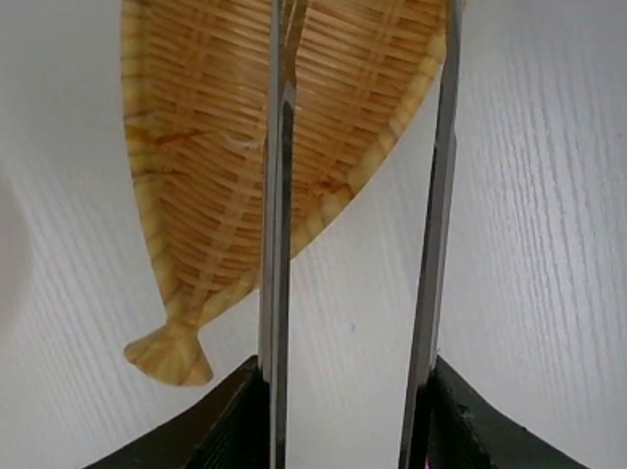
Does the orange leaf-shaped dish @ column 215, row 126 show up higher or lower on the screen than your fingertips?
higher
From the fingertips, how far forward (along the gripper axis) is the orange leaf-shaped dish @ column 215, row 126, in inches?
around 4.4 inches
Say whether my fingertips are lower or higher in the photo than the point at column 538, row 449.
higher
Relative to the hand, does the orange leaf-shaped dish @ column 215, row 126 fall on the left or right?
left
